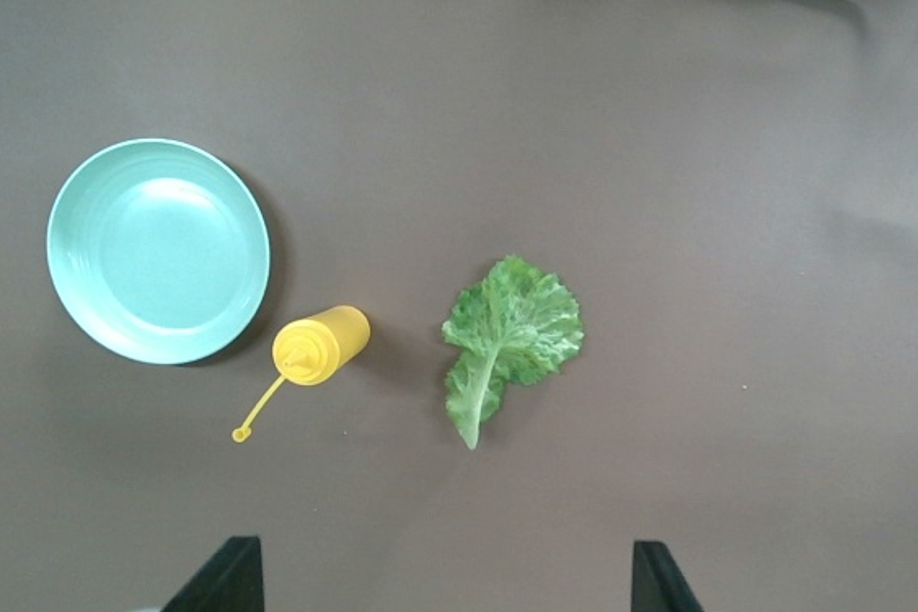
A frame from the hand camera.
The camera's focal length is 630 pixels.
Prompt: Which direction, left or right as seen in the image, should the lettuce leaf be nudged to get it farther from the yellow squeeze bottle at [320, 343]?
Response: right

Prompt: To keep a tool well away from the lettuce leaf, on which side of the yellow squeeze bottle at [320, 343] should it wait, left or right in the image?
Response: left

